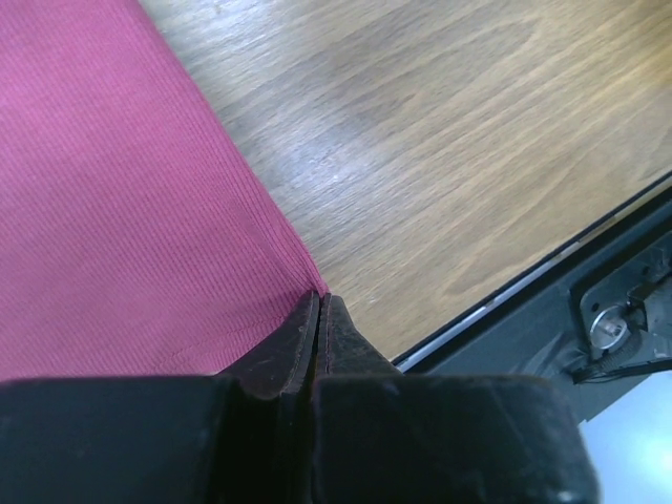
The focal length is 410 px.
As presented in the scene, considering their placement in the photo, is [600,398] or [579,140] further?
[600,398]

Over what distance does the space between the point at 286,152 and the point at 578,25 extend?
5.72 inches

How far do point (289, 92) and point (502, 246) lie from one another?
131mm

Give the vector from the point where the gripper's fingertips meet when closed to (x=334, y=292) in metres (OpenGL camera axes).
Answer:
(0.004, 0.001, -0.037)

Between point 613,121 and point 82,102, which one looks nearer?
point 82,102

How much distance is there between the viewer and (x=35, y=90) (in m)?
0.124

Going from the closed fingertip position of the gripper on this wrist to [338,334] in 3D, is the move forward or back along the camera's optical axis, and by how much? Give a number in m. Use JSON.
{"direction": "back", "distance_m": 0.048}

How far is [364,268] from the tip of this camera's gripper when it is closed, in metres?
0.044

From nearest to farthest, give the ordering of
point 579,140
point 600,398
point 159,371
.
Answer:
point 159,371, point 579,140, point 600,398

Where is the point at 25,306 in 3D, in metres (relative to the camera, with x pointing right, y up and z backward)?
(-0.108, -0.017, -0.141)

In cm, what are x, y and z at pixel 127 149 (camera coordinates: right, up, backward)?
(-7.1, 3.6, -13.7)

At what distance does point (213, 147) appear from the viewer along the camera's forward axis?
0.482ft

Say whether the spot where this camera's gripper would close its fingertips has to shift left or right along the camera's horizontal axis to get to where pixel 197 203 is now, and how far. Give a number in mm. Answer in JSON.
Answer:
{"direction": "left", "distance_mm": 46}

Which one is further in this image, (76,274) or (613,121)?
(613,121)

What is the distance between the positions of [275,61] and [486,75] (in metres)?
0.092

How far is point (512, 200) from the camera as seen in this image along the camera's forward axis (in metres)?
0.204

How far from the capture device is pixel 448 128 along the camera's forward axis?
17.8 cm

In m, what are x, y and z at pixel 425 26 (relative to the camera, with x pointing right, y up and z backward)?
(0.034, 0.091, -0.160)

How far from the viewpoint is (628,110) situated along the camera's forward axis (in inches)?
8.27

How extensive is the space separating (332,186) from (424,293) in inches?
2.93

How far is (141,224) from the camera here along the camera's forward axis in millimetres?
146

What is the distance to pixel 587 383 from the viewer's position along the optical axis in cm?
27.2

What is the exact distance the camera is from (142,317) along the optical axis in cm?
15.6

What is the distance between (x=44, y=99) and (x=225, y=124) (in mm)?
54

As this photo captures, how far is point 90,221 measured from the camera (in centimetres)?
14.0

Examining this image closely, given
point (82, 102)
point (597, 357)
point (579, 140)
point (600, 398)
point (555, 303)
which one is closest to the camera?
point (82, 102)

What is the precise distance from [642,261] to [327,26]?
0.229 meters
